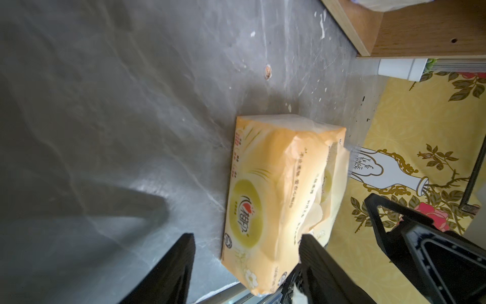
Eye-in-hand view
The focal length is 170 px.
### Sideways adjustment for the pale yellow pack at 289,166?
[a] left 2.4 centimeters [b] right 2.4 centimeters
b

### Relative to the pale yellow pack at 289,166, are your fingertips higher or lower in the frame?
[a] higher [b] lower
b

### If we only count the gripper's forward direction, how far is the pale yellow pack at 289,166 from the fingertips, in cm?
1.4 centimeters

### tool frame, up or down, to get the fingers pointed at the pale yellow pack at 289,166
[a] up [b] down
a

